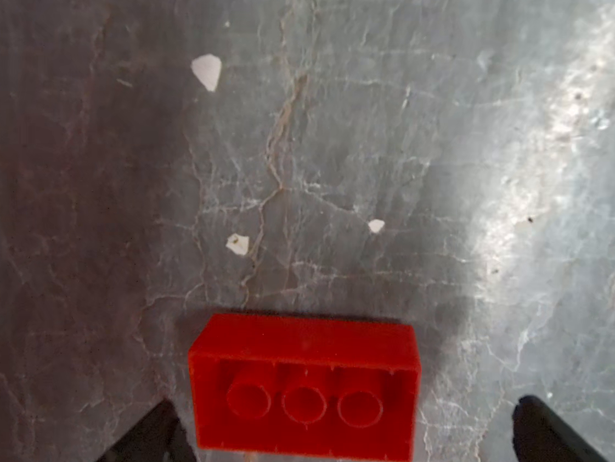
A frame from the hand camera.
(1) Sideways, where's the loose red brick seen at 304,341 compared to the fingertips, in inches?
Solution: 0.5 inches to the left
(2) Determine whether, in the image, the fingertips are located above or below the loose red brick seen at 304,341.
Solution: below
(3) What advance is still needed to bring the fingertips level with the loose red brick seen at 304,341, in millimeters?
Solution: 18 millimeters
